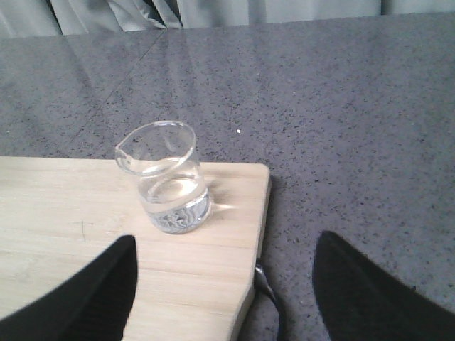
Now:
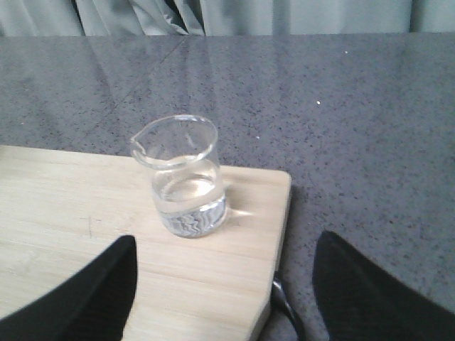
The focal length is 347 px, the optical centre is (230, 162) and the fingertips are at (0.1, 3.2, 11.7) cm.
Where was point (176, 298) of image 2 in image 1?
[167, 290]
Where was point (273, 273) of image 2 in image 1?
[255, 260]
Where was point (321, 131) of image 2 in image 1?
[298, 120]
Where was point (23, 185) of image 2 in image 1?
[15, 194]
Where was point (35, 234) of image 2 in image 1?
[32, 242]
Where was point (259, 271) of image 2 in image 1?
[243, 260]
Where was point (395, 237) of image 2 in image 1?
[366, 218]
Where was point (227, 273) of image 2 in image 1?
[213, 264]
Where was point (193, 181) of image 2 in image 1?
[177, 180]
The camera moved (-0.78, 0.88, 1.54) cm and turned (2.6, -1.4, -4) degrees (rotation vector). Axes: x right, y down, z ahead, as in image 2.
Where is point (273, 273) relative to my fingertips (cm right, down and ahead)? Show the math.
Same point in image 1: (255, 260)
Lens distortion: small
With the camera's turn undone = (255, 260) rotated by (-2.6, 1.4, 4) degrees = (256, 279)
Disparity in x = 256 - 273 = -17 px
Pixels from centre = 256 - 230 = 26 px
Depth = (focal length * move right - pixels from centre * move ahead) / disparity = (347 * (-0.78) - 26 * 1.54) / (-17) = (-270.66 - 40.04) / (-17) = -310.7 / (-17) = 18.3 cm
Right of the camera = (x - centre x) * depth / focal length = (273 - 230) * 18.3 / 347 = 2.3 cm
Down from the camera = (y - centre y) * depth / focal length = (273 - 162) * 18.3 / 347 = 5.9 cm
From the fingertips = (right, down, depth) - fingertips = (2.3, 5.9, 18.3) - (0.1, 3.2, 11.7) = (2.2, 2.7, 6.6) cm
Would closing now pinch that exact spot? no
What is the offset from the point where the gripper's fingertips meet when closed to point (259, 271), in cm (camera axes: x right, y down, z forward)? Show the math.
Same point in image 1: (243, 260)
Lens distortion: small
With the camera's turn undone = (243, 260) rotated by (-2.6, 1.4, 4) degrees = (244, 278)
Disparity in x = 244 - 259 = -15 px
Pixels from centre = 244 - 230 = 14 px
Depth = (focal length * move right - pixels from centre * move ahead) / disparity = (347 * (-0.78) - 14 * 1.54) / (-15) = (-270.66 - 21.56) / (-15) = -292.22 / (-15) = 19.5 cm
Right of the camera = (x - centre x) * depth / focal length = (259 - 230) * 19.5 / 347 = 1.6 cm
Down from the camera = (y - centre y) * depth / focal length = (271 - 162) * 19.5 / 347 = 6.1 cm
From the fingertips = (right, down, depth) - fingertips = (1.6, 6.1, 19.5) - (0.1, 3.2, 11.7) = (1.5, 2.9, 7.8) cm
Would closing now pinch that exact spot? no
